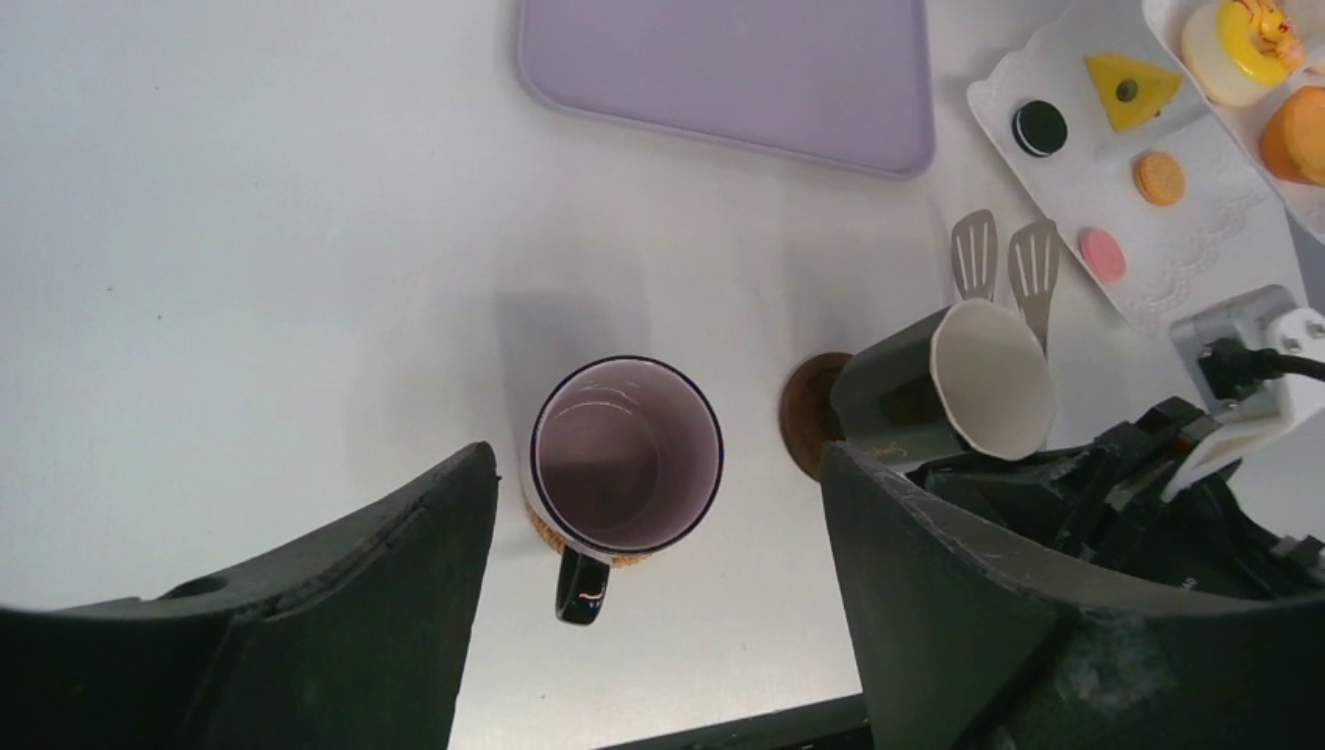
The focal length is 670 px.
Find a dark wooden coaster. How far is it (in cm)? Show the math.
Position in the image: (807, 421)
Opposite edges: (806, 473), (817, 356)
Apparent size = √((817 − 806)² + (473 − 356)²) = 118 px
True size ≈ 7.7 cm
Depth = focal length × true size ÷ apparent size = 670 × 7.7 ÷ 118 = 43.7 cm
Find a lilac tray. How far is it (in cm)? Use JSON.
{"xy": [780, 77], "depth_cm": 47.6}
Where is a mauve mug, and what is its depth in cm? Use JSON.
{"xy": [622, 467], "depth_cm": 38.4}
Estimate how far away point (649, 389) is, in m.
0.335
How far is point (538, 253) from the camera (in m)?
0.401
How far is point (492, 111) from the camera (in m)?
0.408
